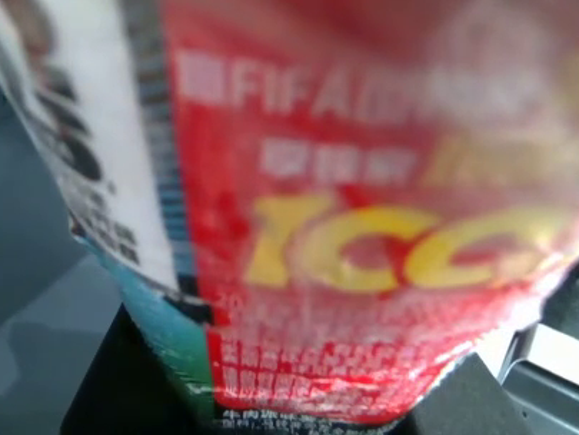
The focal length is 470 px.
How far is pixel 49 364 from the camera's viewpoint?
0.25 metres

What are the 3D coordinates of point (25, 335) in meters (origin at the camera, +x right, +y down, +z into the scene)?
(-0.159, 0.071, 0.260)

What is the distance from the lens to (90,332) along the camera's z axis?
0.893ft

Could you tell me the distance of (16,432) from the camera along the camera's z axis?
22.8 cm

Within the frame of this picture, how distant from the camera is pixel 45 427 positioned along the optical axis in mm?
232

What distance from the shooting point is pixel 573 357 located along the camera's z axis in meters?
0.45

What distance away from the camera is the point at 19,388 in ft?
0.79

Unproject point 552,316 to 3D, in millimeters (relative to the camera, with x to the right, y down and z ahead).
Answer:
(247, 95, 471)

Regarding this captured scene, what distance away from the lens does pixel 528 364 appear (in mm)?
438

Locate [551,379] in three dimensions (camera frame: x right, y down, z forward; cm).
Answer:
(22.6, 14.2, 43.0)

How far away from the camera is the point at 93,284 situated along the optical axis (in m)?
0.29

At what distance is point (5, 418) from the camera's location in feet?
0.75
